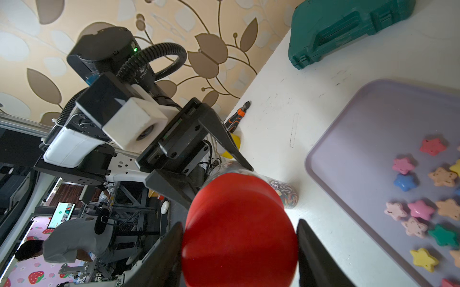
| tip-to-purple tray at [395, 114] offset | Right: 0.271 metres, then up: 0.003 metres, then forward: 0.202 metres. |
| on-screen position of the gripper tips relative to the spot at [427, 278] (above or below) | Above. |
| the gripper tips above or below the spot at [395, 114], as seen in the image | Below. |
